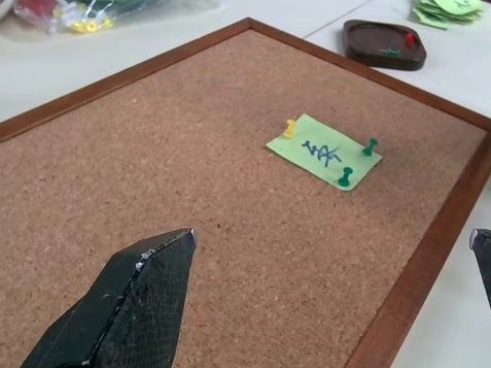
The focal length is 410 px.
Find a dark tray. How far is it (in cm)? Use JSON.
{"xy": [384, 44], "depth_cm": 44.2}
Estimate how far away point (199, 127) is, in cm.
30.1
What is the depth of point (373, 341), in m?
0.205
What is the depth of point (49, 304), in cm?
19.6
